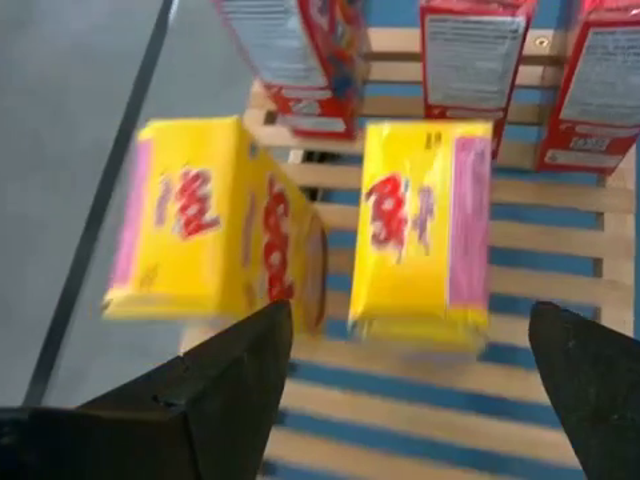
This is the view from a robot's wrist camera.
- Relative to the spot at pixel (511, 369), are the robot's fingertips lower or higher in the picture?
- Higher
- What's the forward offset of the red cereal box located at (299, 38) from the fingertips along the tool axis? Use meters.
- Roughly 0.116 meters
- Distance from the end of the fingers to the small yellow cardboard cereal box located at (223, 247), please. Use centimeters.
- Roughly 7.1 centimeters
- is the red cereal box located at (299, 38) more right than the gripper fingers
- No
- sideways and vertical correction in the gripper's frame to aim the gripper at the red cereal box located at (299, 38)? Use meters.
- 0.044 meters to the left and 0.076 meters up
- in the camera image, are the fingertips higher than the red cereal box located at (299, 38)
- No
